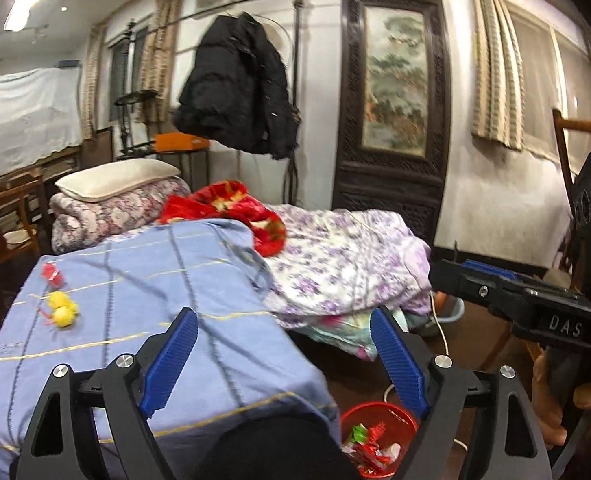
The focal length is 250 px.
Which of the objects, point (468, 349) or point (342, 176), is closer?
point (468, 349)

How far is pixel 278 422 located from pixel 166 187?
1376mm

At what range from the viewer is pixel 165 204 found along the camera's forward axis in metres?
1.226

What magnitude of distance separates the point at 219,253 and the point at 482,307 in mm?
1391

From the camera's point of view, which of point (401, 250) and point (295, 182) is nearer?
point (401, 250)

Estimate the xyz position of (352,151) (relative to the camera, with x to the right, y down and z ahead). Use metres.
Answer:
(0.294, -0.455, 1.218)

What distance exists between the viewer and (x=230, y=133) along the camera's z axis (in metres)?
0.966

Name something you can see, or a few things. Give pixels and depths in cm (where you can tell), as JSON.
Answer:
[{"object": "yellow wrapper", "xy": [62, 314]}, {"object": "red basket", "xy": [377, 438], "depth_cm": 46.7}, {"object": "blue bedspread", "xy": [153, 292], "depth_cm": 34.1}, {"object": "bed", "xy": [186, 275], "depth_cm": 39.4}, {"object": "red scrap", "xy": [51, 272]}]

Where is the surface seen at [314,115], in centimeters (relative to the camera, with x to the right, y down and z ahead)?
(12.2, -77.1, 141.9)

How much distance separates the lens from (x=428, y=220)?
1184 mm

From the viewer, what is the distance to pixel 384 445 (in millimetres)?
461

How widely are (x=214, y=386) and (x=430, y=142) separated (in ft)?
4.320

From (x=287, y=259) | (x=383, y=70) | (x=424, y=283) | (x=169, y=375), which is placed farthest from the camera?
(x=383, y=70)

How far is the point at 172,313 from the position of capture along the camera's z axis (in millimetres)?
291

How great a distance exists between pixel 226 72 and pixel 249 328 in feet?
3.012

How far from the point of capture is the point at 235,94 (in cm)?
85.3

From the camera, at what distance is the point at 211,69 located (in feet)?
2.464

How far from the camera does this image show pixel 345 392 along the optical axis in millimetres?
698
